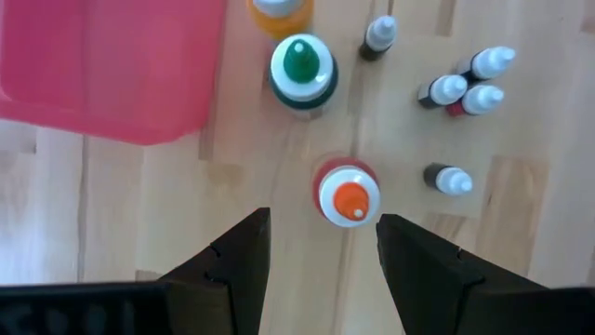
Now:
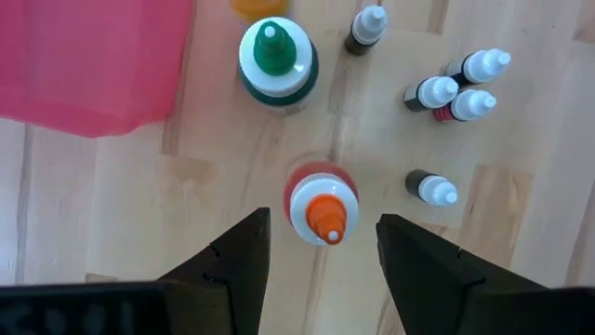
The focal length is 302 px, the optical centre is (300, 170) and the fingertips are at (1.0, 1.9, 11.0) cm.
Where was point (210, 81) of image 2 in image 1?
[241, 91]
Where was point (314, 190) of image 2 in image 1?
[338, 180]
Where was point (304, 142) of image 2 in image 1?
[327, 143]
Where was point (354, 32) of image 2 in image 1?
[368, 41]
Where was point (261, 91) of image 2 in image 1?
[290, 98]
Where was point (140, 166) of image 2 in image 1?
[181, 170]
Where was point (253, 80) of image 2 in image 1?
[283, 88]
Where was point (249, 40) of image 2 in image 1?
[280, 55]
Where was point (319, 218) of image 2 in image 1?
[346, 203]
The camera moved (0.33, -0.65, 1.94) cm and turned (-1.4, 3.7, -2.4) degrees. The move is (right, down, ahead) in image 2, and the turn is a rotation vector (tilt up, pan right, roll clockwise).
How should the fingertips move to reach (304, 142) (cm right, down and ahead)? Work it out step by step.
In image 1: (327, 143)
Lens distortion: small
With the camera's turn undone = (327, 143) rotated by (1.4, -3.7, 2.4) degrees = (309, 136)
Parallax in y = 136 - 142 = -6 px, too small to triangulate
Depth by eye ≈ 20.8 cm
Right of the camera = (x - centre x) × depth / focal length = (304 - 300) × 20.8 / 302 = 0.3 cm
Down from the camera = (y - centre y) × depth / focal length = (142 - 170) × 20.8 / 302 = -1.9 cm
Offset = (right, down, depth) - fingertips = (0.3, -1.9, 20.8) - (1.0, 1.9, 11.0) = (-0.7, -3.8, 9.8) cm
Between the fingers? no
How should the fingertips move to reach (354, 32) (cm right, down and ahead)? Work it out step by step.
In image 1: (368, 41)
Lens distortion: small
With the camera's turn undone = (368, 41) rotated by (1.4, -3.7, 2.4) degrees = (354, 36)
Parallax in y = 36 - 32 = 4 px, too small to triangulate
Depth by eye ≈ 17.1 cm
Right of the camera = (x - centre x) × depth / focal length = (354 - 300) × 17.1 / 302 = 3.1 cm
Down from the camera = (y - centre y) × depth / focal length = (32 - 170) × 17.1 / 302 = -7.8 cm
Offset = (right, down, depth) - fingertips = (3.1, -7.8, 17.1) - (1.0, 1.9, 11.0) = (2.1, -9.7, 6.1) cm
Between the fingers? no
